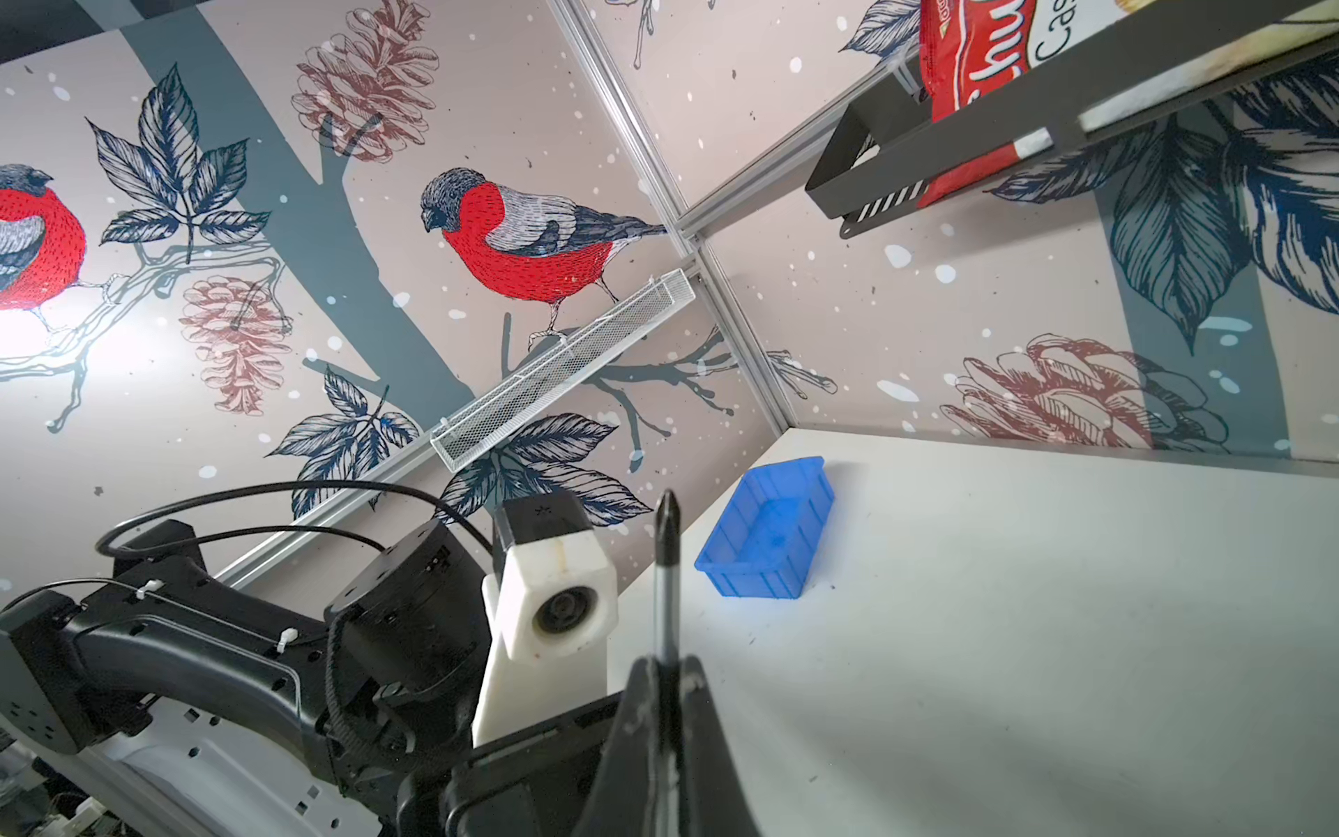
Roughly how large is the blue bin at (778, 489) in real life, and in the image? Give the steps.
Actual size ≈ 20.3 cm
Edge pixels: (741, 596), (788, 461)
Size in pixels = √((788 − 741)² + (596 − 461)²) = 143 px
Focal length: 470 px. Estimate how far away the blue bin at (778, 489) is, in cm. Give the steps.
Depth = focal length × actual size ÷ size in pixels = 470 × 20.3 ÷ 143 = 66.7 cm
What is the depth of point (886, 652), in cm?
44.4
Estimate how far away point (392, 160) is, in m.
0.679
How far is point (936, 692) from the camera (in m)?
0.392
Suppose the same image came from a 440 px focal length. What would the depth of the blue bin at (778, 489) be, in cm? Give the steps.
Depth = focal length × actual size ÷ size in pixels = 440 × 20.3 ÷ 143 = 62.5 cm
